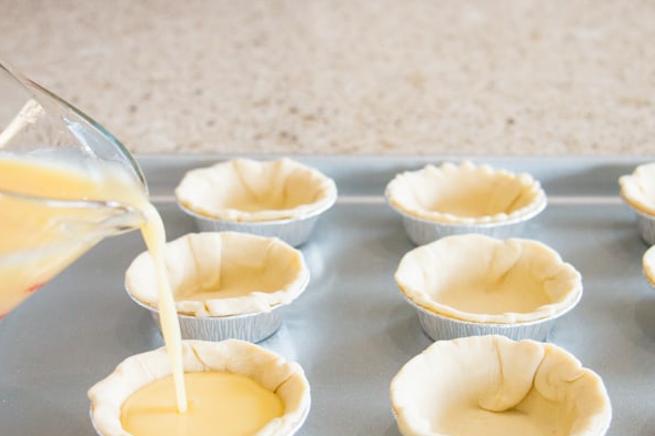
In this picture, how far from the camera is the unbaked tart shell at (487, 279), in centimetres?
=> Approximately 73.5 centimetres.
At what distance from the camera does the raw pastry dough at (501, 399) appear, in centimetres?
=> Approximately 64.4 centimetres.
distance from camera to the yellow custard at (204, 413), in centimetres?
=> Approximately 62.3 centimetres.
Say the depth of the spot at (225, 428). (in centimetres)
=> Approximately 61.5 centimetres.
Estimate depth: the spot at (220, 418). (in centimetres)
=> Approximately 62.1 centimetres.
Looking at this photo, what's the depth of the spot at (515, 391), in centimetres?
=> Approximately 64.3 centimetres.
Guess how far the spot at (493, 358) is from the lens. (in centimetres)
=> Approximately 64.5 centimetres.
